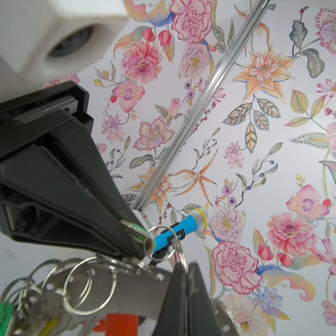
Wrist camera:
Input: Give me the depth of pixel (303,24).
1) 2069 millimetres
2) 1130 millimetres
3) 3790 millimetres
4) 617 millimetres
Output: 4
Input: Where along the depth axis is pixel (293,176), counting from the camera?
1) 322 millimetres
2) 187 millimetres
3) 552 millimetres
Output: 3
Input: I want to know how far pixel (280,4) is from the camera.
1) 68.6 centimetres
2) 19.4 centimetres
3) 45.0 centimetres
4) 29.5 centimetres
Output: 1
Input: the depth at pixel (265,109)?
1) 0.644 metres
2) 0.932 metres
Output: 1
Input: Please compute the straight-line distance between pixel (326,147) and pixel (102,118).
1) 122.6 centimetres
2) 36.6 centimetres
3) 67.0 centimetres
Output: 3
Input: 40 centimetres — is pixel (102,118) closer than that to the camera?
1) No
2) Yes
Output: 1
